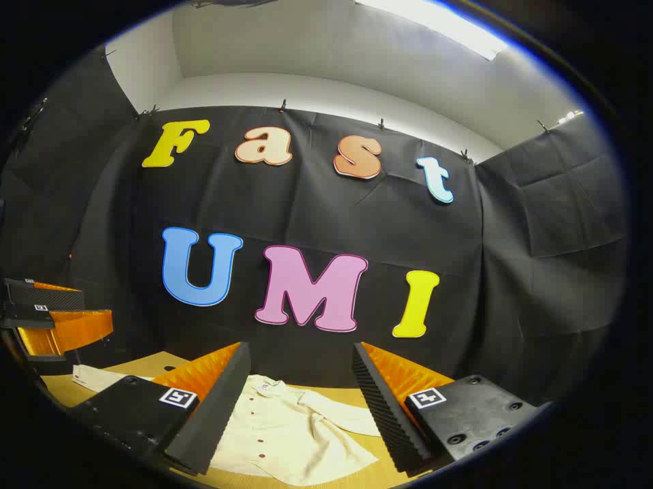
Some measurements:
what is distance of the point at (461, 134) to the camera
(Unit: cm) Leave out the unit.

130.4

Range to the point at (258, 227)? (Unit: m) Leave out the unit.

0.734

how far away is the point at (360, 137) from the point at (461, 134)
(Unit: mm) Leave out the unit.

1115

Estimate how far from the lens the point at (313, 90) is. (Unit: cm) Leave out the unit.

114.0

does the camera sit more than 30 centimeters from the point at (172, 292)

Yep.

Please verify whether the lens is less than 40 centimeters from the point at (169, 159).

Nope.

